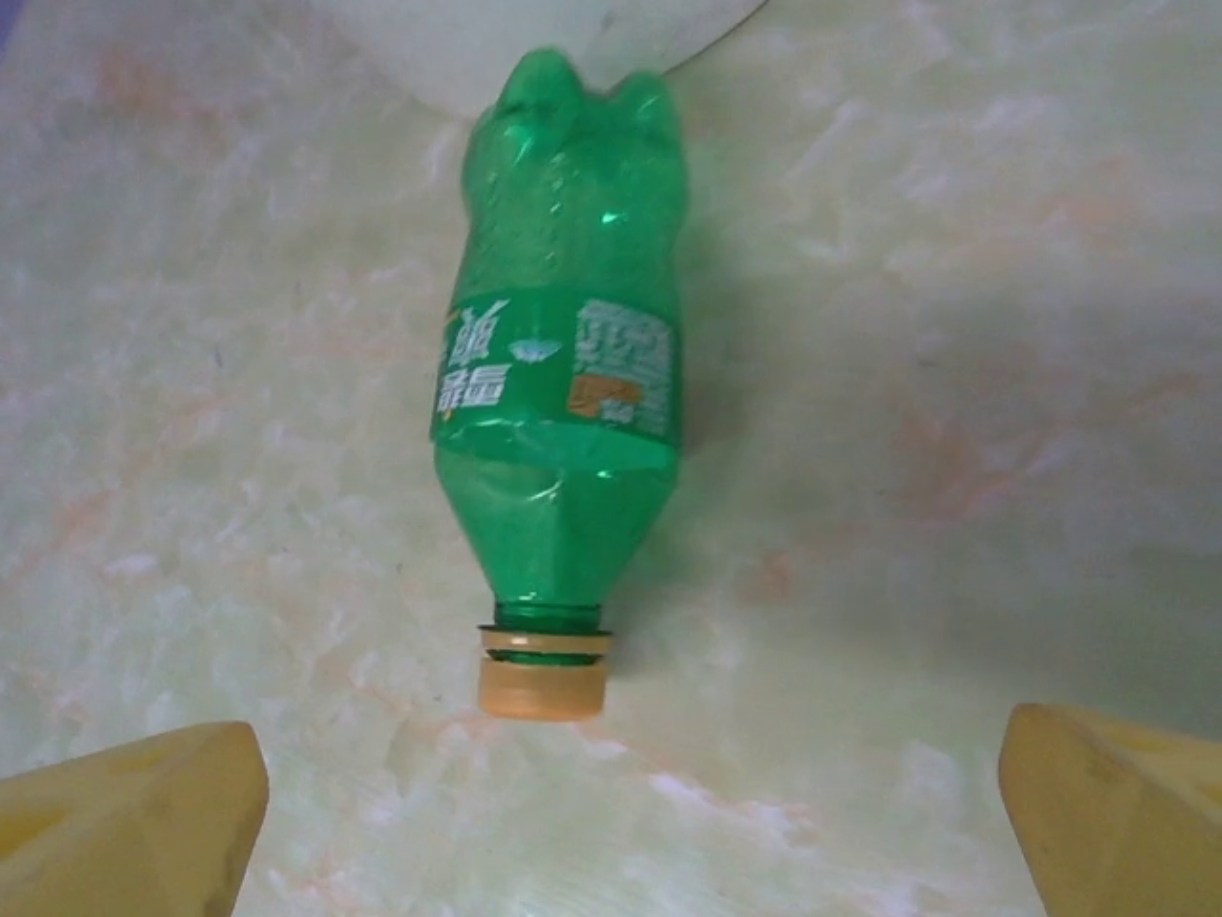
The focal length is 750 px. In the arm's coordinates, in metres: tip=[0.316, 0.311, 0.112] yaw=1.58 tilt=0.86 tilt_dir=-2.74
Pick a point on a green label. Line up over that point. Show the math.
Green label: at (531, 354)
Where the gripper would land: (799, 735)
Error right in the picture ≈ -0.036 m
Error up in the picture ≈ 0.080 m
Picture right, in the arm's axes = (cos(yaw), sin(yaw)) = (cos(1.58), sin(1.58)) = (-0.009, 1.000)
Picture up, in the arm's axes = (-sin(yaw), cos(yaw)) = (-1.000, -0.009)
Move = error right × picture right + error up × picture up = -0.036 × (-0.009, 1.000) + 0.080 × (-1.000, -0.009) = (-0.080, -0.037) m
New position = tip + move = (0.316, 0.311) + (-0.080, -0.037) = (0.236, 0.274) m
Distance to move = √((-0.080)² + (-0.037)²) = 0.088 m
Lined up before moving (within 0.02 m)? 0.088 ≥ 0.02, so no
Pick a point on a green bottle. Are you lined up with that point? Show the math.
Green bottle: at (558, 419)
Where the gripper would land: (799, 735)
Error right in the picture ≈ -0.032 m
Error up in the picture ≈ 0.065 m
Picture right, in the arm's axes = (cos(yaw), sin(yaw)) = (cos(1.58), sin(1.58)) = (-0.009, 1.000)
Picture up, in the arm's axes = (-sin(yaw), cos(yaw)) = (-1.000, -0.009)
Move = error right × picture right + error up × picture up = -0.032 × (-0.009, 1.000) + 0.065 × (-1.000, -0.009) = (-0.065, -0.033) m
New position = tip + move = (0.316, 0.311) + (-0.065, -0.033) = (0.251, 0.278) m
Distance to move = √((-0.065)² + (-0.033)²) = 0.073 m
Lined up (within 0.02 m)? 0.073 ≥ 0.02, so no
